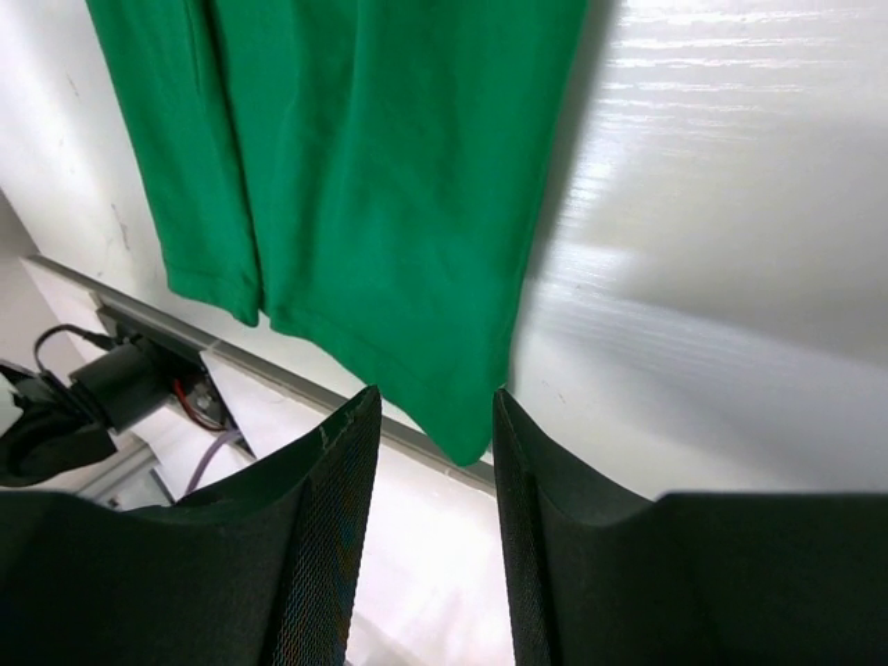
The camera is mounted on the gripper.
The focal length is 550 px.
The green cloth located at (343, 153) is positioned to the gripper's left.
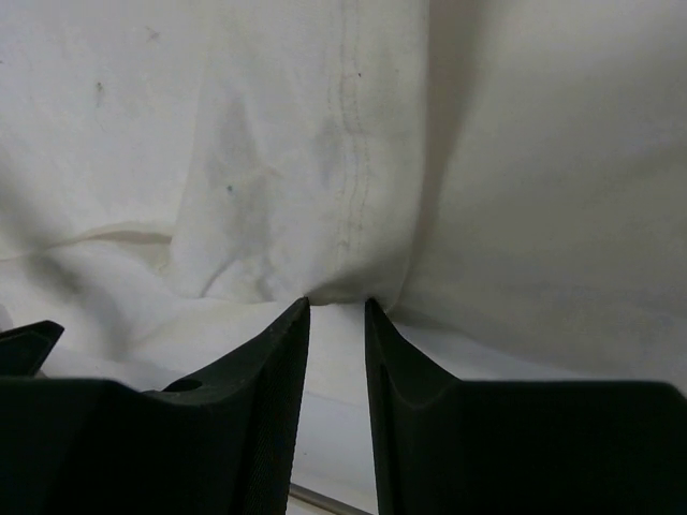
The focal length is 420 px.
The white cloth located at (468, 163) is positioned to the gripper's right.
